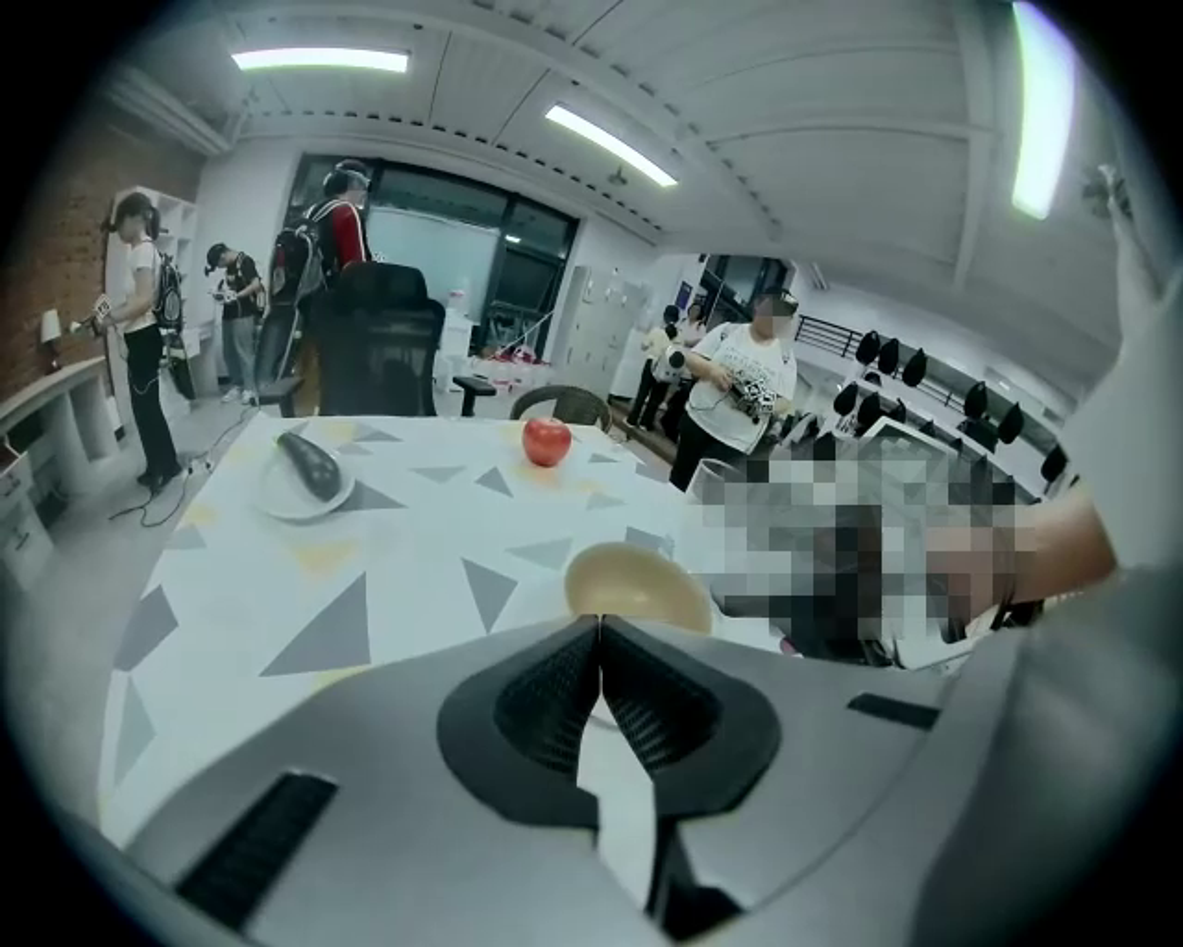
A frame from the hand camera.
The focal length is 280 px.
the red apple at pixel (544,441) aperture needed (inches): 3
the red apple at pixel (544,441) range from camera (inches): 16
